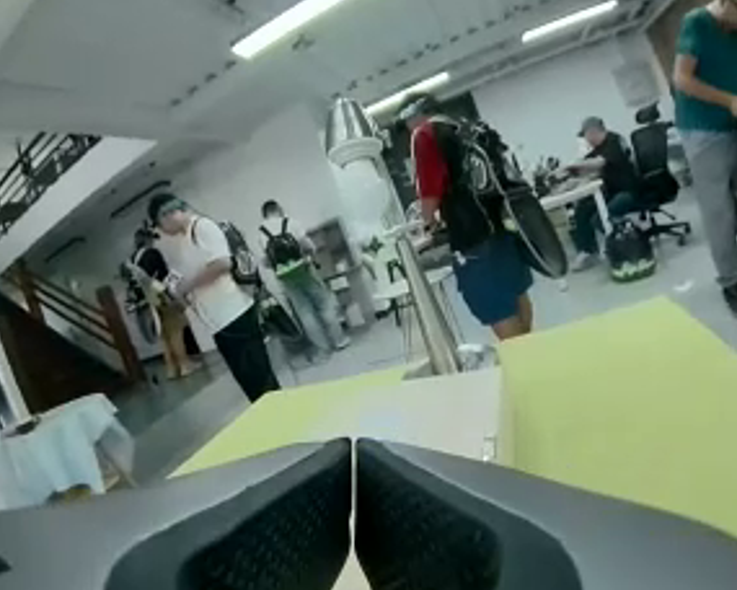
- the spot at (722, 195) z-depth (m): 1.45
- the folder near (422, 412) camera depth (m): 0.41
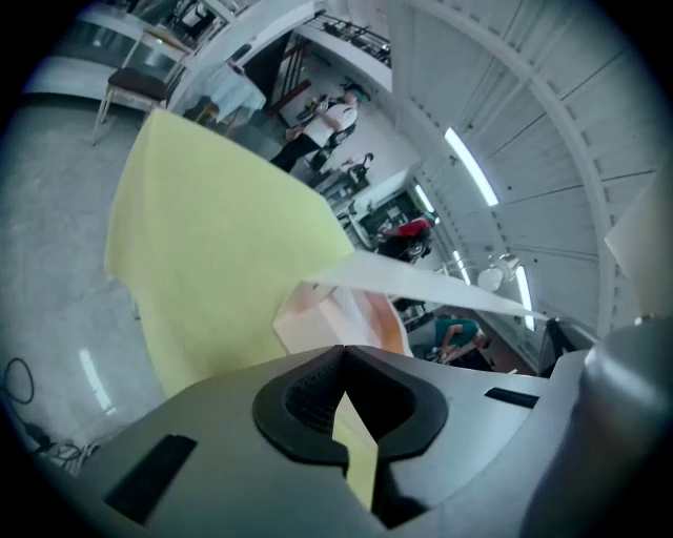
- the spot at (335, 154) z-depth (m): 3.71
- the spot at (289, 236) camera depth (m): 0.29
